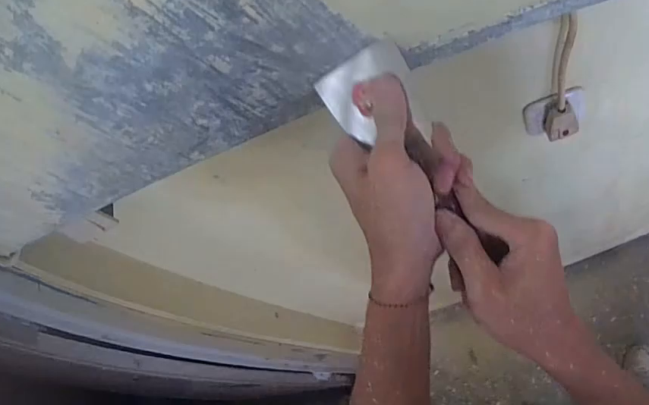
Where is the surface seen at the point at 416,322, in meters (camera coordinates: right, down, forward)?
(0.059, 0.083, 0.309)

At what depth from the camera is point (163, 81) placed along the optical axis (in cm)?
29.6

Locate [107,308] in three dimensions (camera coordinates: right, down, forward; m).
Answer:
(-0.382, 0.192, 0.736)

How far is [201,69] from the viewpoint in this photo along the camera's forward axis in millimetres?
289

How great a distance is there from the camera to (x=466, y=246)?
0.286 metres

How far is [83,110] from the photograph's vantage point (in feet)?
1.014

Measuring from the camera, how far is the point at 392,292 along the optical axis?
292 millimetres

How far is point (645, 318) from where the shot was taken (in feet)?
3.794

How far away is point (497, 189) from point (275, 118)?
48.0cm

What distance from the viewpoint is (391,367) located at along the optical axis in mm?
312

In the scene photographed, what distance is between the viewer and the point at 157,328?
0.830m

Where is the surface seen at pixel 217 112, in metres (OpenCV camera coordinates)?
(-0.080, -0.063, 0.333)

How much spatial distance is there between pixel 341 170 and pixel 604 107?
0.414 metres

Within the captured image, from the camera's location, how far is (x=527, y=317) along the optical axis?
0.265 m
